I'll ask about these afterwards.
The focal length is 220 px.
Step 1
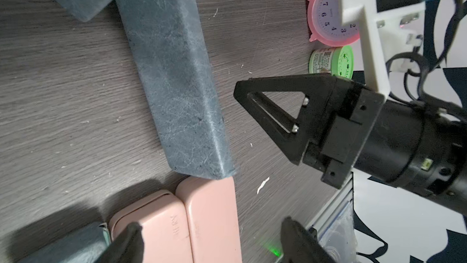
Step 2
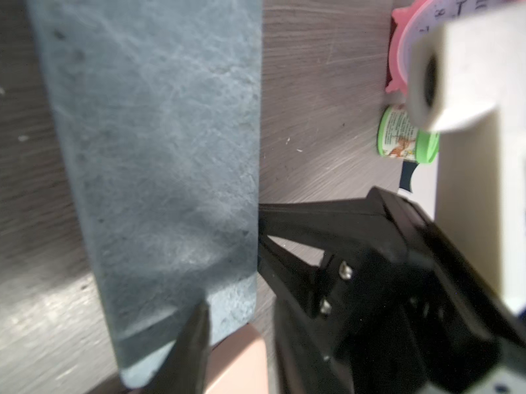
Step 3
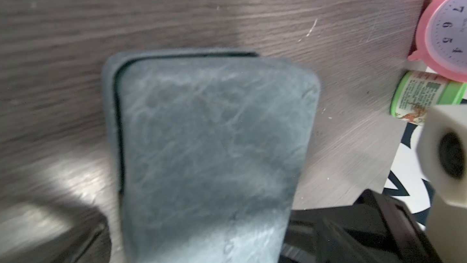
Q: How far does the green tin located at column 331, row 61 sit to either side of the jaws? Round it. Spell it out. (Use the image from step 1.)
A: right: twenty-one centimetres
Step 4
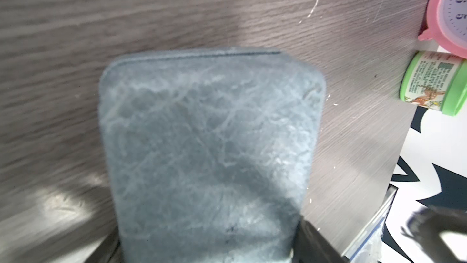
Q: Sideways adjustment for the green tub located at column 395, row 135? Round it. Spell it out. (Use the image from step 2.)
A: right: nineteen centimetres
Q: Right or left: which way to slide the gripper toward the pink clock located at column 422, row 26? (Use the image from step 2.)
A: right
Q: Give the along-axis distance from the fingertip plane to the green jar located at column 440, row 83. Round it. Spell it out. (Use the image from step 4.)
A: seventeen centimetres
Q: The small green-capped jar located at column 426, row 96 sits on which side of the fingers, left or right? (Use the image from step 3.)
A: right
